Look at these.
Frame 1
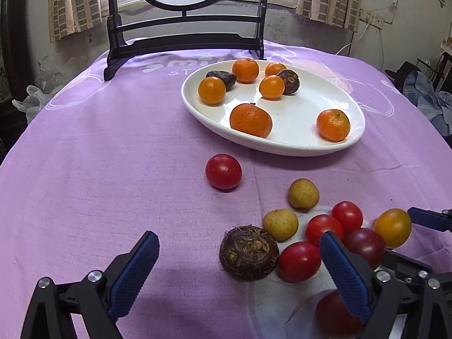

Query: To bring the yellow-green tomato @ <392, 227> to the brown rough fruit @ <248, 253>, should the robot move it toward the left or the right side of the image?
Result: left
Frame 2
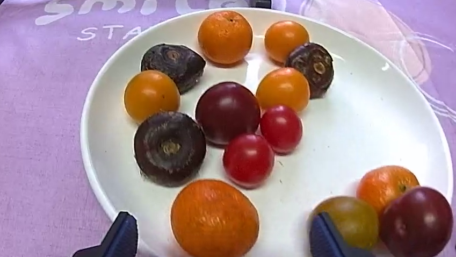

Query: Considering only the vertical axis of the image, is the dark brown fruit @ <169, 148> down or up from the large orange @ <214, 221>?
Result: up
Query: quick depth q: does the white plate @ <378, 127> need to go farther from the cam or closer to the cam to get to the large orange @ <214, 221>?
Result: closer
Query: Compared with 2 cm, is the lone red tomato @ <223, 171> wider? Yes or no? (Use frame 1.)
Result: yes
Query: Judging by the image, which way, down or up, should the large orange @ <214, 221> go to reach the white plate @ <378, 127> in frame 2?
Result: up
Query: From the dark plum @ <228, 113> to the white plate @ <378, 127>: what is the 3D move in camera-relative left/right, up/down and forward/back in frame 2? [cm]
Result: 12.2 cm to the right, 0.6 cm down, 4.9 cm forward
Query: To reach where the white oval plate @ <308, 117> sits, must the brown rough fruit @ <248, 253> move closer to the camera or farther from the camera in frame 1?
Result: farther
